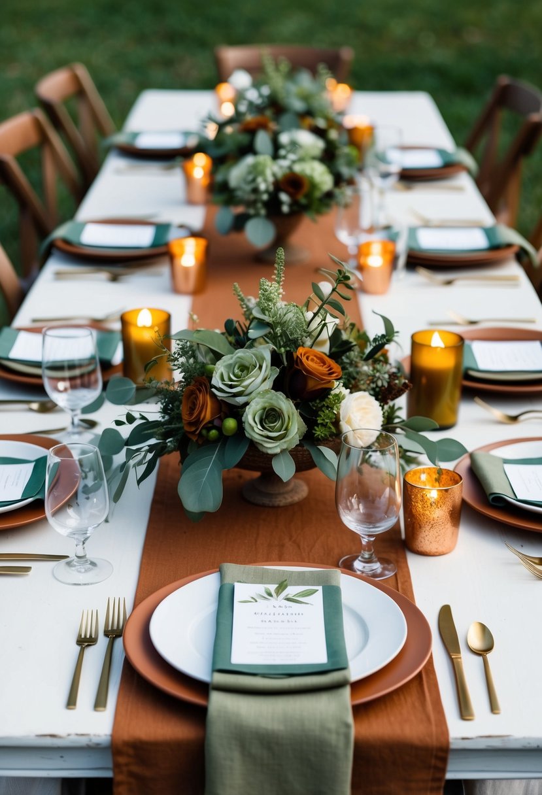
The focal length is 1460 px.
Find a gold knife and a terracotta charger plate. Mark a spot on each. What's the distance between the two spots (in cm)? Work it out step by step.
Gold knife: pixel (456, 659), depth ≈ 156.5 cm
Terracotta charger plate: pixel (201, 690), depth ≈ 149.9 cm
Offset in the image plane ≈ 27.1 cm
Depth offset = 156.5 − 149.9 = 6.6 cm
Distance = √(offset in the image plane² + depth offset²) = √(27.1² + 6.6²) = 27.9 cm
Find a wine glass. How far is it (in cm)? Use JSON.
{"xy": [369, 494], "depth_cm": 165.1}
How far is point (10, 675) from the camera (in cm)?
155.3
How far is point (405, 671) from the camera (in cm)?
152.4
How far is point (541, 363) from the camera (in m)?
2.225
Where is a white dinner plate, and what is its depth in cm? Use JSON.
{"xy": [199, 621], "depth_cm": 159.0}
